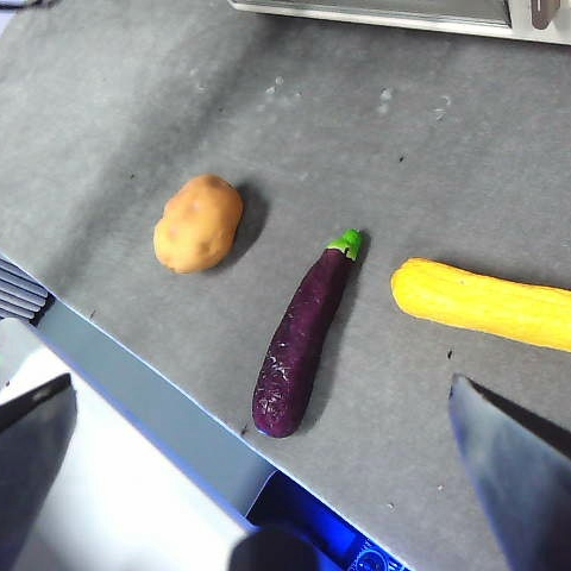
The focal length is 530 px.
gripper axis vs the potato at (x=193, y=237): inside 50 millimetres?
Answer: No.
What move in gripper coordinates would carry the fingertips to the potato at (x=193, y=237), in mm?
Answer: You'd move 60 millimetres to the left, 54 millimetres down and 319 millimetres forward.
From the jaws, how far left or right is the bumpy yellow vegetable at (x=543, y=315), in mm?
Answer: Roughly 159 millimetres to the right.
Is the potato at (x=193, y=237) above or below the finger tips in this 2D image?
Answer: The potato at (x=193, y=237) appears above the finger tips in the 2D image.
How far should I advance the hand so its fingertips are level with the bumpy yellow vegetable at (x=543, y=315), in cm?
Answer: Around 16.4 centimetres forward.
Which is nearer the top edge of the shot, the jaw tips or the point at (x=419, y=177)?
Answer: The point at (x=419, y=177) is nearer the top of the shot than the jaw tips.
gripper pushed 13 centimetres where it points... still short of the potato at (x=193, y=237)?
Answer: Yes.
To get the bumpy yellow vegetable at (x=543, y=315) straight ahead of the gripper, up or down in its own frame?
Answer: It's down in the gripper's frame.
